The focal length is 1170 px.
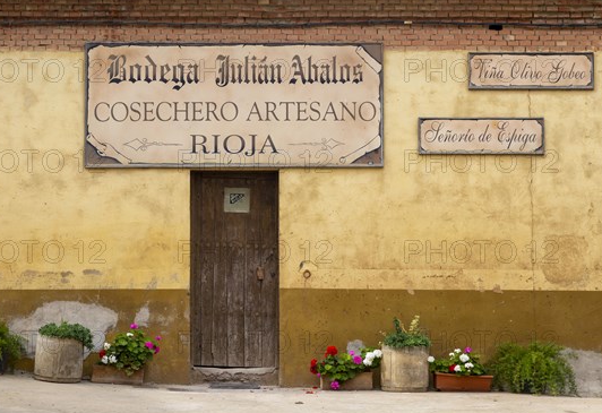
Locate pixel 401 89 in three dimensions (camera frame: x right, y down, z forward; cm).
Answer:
(112, -131, 1308)

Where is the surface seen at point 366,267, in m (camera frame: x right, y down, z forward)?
(0.73, 0.68, 13.04)

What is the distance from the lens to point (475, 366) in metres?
12.6

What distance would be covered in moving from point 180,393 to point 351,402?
188 cm

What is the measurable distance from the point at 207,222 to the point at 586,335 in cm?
444

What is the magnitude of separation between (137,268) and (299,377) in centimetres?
218

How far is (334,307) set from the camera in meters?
13.0

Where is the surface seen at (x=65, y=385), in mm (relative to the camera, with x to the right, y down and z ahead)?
(-2485, 1883, 12268)

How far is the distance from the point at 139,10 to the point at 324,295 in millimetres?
3804

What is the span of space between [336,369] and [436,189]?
2.29m

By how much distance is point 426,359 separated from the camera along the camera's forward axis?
12541 mm

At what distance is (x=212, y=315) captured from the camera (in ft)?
43.5

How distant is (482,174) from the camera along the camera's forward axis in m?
13.1

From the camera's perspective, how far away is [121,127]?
12990 mm

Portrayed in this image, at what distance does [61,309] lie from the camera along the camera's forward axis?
1296 centimetres

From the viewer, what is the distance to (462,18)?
43.0 feet

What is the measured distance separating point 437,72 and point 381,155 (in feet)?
3.70

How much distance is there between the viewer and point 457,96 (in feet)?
42.9
